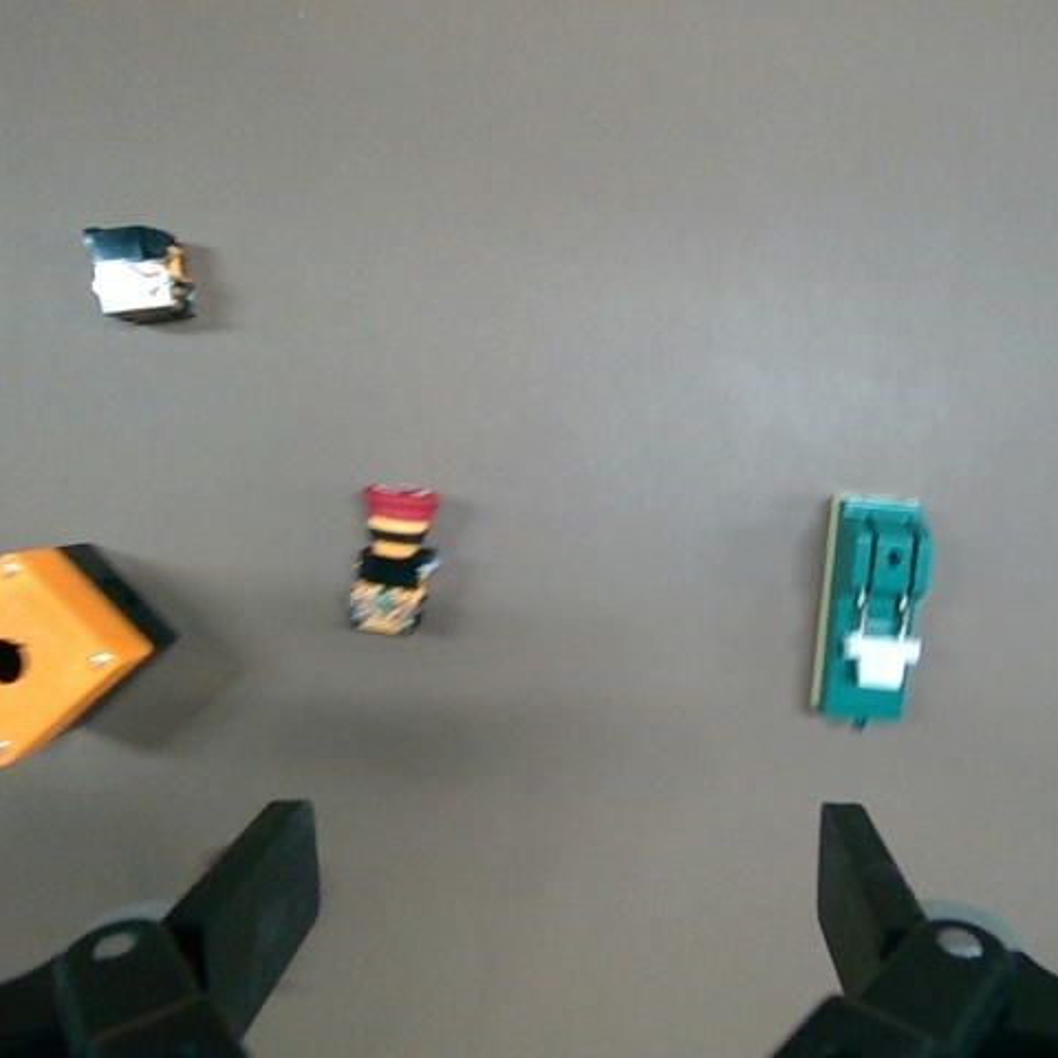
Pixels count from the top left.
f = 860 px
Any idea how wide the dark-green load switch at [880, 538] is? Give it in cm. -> 5.1
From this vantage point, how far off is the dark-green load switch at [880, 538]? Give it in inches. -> 17.0
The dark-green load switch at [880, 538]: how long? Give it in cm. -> 12.5
